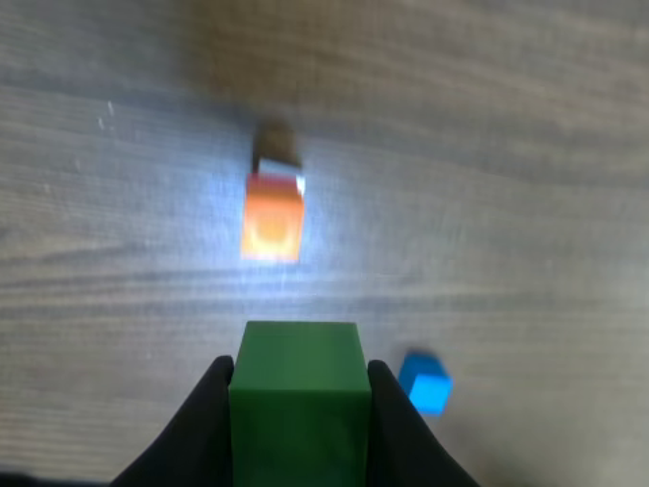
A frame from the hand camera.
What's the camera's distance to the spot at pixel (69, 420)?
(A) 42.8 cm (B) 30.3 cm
(B)
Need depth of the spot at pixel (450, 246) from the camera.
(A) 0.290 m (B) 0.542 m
(A)
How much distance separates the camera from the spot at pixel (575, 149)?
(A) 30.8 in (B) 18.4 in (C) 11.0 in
(C)
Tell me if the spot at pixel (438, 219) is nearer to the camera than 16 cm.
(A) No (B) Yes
(A)
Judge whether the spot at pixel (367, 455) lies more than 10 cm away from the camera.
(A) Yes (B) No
(B)
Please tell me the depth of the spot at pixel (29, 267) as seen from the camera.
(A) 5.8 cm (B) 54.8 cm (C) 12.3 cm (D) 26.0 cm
(D)
